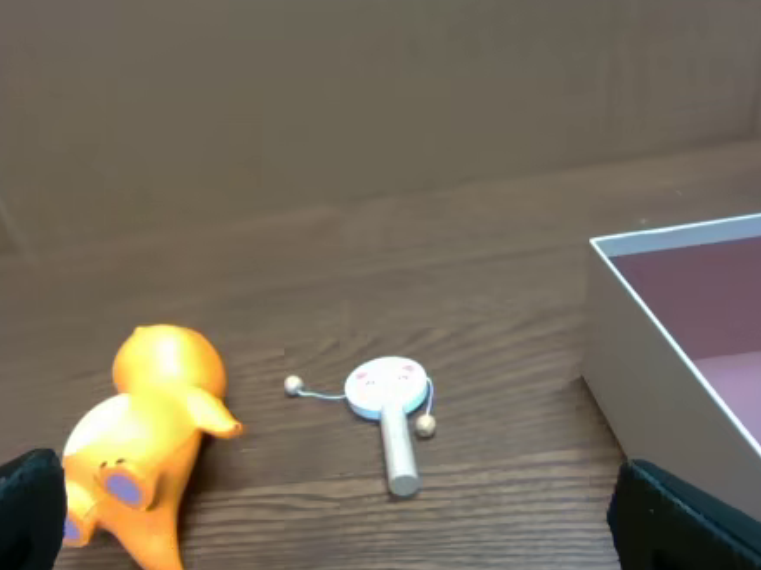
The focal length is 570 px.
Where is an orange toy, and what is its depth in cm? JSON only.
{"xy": [129, 454], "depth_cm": 24.2}
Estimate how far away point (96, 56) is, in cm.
53.5
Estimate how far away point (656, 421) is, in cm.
23.7
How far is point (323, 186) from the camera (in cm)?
60.1
